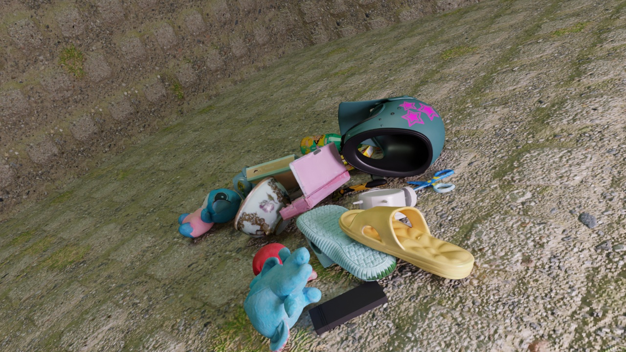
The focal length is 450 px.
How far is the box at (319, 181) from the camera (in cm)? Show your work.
Edges: (279, 212), (350, 177)
Actual size parallel to the image plane ≈ 19.2 cm
Size in the image = √((350 − 279)² + (212 − 177)²) = 79 px
Distance = focal length × actual size ÷ size in the image = 450 × 19.2 ÷ 79 = 109.4 cm
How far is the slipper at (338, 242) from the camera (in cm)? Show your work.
Edges: (309, 210), (377, 280)
Actual size parallel to the image plane ≈ 19.5 cm
Size in the image = √((377 − 309)² + (280 − 210)²) = 98 px
Distance = focal length × actual size ÷ size in the image = 450 × 19.5 ÷ 98 = 89.5 cm
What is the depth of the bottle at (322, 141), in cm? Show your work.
Edges: (300, 145), (341, 141)
Actual size parallel to the image plane ≈ 12.9 cm
Size in the image = √((341 − 300)² + (145 − 141)²) = 41 px
Distance = focal length × actual size ÷ size in the image = 450 × 12.9 ÷ 41 = 141.6 cm
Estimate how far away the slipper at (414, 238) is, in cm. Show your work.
Edges: (343, 213), (472, 268)
Actual size parallel to the image plane ≈ 25.1 cm
Size in the image = √((472 − 343)² + (268 − 213)²) = 140 px
Distance = focal length × actual size ÷ size in the image = 450 × 25.1 ÷ 140 = 80.7 cm
